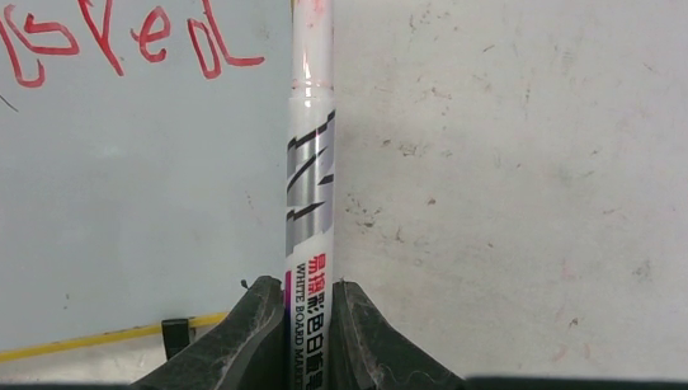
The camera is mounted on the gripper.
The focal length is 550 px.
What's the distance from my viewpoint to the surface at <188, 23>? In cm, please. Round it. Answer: 19
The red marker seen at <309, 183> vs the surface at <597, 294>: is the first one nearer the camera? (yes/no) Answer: Yes
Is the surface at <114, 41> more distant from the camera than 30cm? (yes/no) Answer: No
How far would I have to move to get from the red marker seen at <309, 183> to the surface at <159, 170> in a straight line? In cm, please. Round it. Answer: 13
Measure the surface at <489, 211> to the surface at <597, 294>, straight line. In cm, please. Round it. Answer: 8
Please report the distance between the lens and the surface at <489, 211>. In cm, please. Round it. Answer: 33
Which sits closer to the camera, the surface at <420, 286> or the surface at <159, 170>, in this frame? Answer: surface at <159, 170>
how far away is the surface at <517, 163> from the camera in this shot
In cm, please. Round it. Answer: 35
